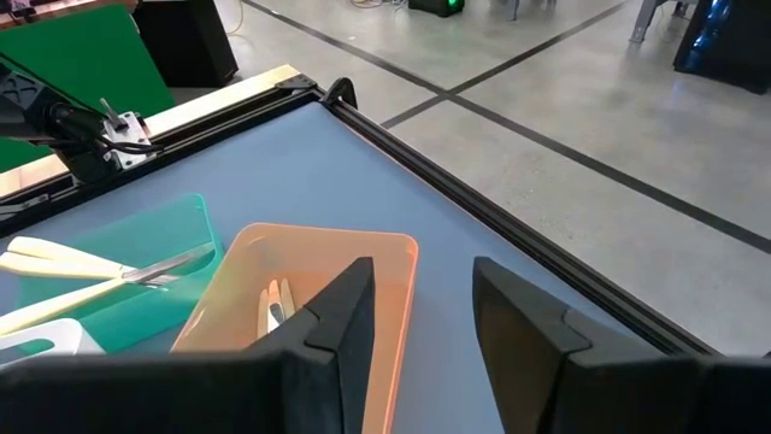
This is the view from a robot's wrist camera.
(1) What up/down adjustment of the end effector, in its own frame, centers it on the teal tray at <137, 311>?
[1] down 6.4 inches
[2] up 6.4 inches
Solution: [1]
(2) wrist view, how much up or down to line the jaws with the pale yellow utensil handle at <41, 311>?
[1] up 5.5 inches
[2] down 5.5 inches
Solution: [2]
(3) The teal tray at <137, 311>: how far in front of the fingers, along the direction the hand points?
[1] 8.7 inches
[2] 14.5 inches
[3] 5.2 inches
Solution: [1]
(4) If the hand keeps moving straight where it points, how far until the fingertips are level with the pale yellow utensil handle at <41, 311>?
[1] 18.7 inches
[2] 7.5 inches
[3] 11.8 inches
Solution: [2]
